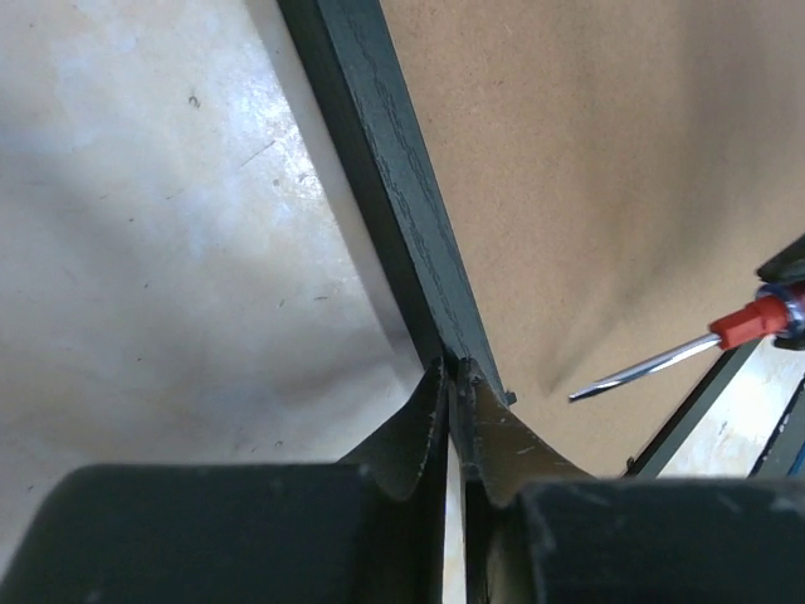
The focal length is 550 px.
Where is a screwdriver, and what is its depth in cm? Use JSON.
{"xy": [789, 305], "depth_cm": 18.4}
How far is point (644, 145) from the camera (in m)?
0.210
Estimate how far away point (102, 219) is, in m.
0.101
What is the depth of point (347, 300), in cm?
14.0
